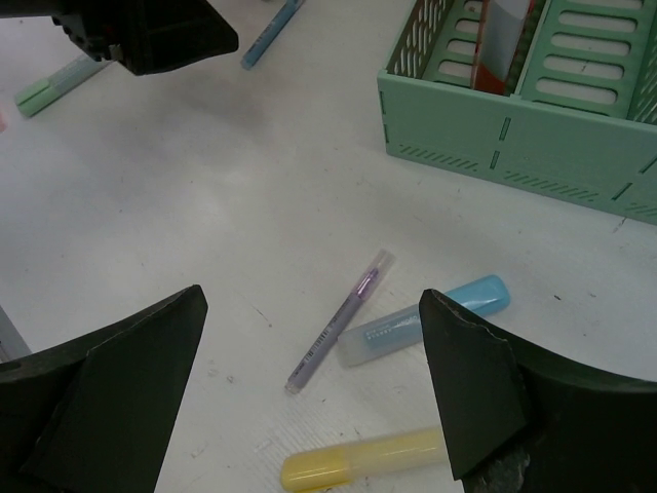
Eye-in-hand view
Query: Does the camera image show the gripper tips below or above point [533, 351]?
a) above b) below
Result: a
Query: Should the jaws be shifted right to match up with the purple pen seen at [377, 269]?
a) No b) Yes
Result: b
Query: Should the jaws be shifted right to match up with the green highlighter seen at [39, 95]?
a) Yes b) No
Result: b
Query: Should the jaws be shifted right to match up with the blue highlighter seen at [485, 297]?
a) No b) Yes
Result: b
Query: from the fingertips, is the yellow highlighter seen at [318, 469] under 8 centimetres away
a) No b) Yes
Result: a
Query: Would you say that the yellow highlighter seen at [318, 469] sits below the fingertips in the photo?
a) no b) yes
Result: b
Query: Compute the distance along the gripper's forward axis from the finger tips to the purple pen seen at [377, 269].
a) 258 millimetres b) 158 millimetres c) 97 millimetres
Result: c
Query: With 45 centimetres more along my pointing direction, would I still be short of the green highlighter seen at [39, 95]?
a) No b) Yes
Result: a
